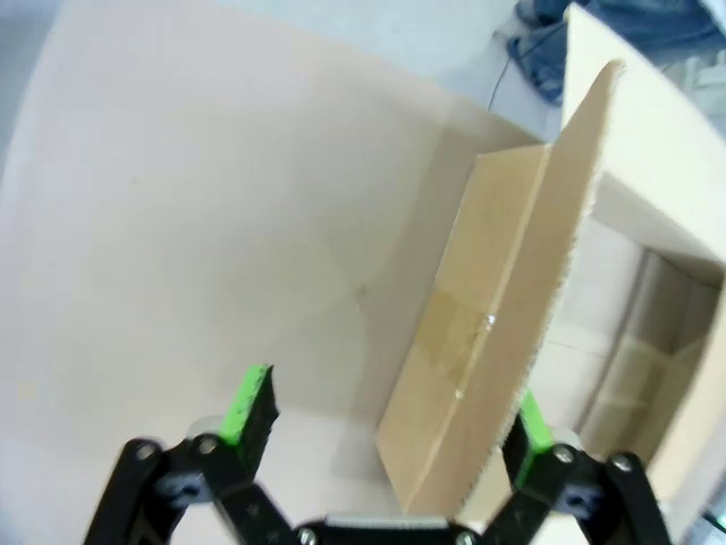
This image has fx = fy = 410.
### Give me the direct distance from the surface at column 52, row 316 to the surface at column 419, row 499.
That's roughly 12 in.

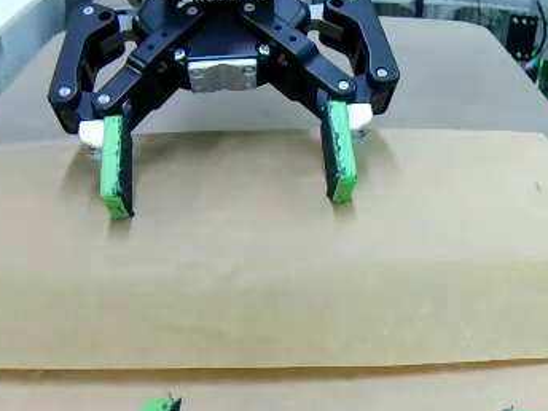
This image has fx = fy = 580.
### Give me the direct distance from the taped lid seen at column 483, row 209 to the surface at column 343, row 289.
That's roughly 3 in.

